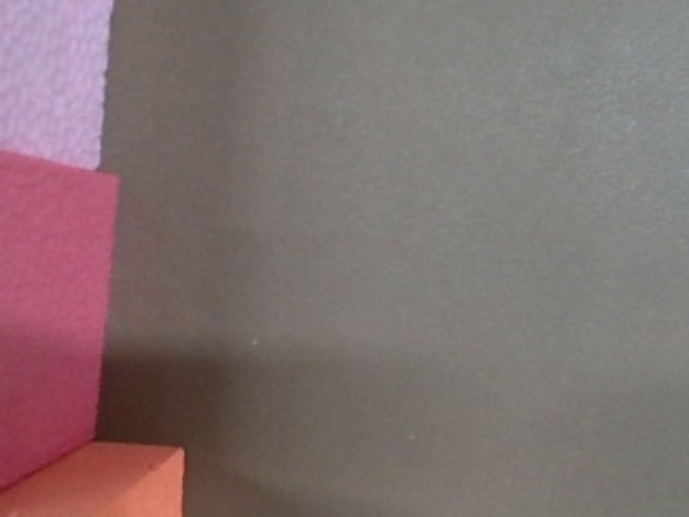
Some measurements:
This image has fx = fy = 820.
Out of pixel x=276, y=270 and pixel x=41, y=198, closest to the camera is pixel x=41, y=198.
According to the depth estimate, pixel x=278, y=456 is 18.8 centimeters from the camera.
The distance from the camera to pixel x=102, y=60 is 18.9 centimeters.
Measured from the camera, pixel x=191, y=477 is 19.1 centimeters away.
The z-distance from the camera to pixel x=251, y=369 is 18.8 centimeters.
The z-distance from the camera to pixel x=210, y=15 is 18.8 centimeters.
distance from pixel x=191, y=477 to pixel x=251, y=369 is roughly 2.9 centimeters
